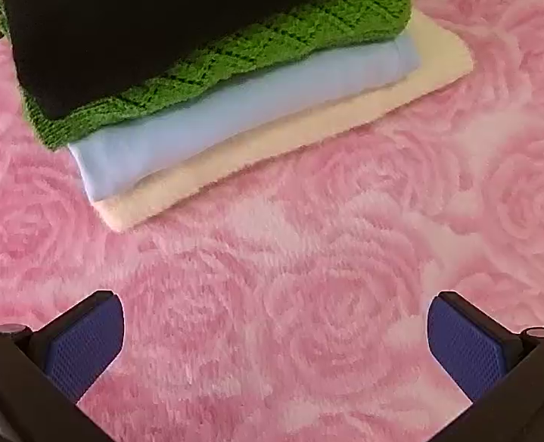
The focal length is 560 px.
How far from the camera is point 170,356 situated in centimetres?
39.0

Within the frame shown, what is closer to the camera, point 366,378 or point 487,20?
point 366,378

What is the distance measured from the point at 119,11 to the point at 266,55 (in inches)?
3.89

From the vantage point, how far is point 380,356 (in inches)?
15.41

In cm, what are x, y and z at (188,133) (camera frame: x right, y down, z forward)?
(-5.4, -5.6, 35.7)

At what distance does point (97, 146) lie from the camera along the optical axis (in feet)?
1.145

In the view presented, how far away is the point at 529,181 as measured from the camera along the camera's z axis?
1.422ft

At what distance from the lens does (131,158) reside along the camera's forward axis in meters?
0.353

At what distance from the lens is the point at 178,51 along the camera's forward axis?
0.997 ft

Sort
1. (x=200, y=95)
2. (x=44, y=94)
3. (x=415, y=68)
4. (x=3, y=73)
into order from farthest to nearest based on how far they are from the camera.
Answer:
(x=3, y=73) → (x=415, y=68) → (x=200, y=95) → (x=44, y=94)

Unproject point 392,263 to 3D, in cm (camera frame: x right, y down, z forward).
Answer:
(8.9, 3.2, 41.6)

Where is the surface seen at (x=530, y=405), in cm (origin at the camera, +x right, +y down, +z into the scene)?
(3.7, 2.7, 7.2)

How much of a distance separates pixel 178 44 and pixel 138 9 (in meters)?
0.030

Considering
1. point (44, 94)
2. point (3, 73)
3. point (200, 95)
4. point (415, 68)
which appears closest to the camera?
point (44, 94)

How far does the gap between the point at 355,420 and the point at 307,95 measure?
0.227m

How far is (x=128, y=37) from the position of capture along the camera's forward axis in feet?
0.953

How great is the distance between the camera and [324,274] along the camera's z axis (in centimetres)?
41.3

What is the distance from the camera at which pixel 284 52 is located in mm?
350

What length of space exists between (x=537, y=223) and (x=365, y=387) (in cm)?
19.0

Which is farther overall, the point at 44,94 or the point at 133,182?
the point at 133,182

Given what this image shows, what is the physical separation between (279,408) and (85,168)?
207 mm

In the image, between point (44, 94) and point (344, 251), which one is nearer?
point (44, 94)

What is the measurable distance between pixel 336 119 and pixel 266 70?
0.275 feet
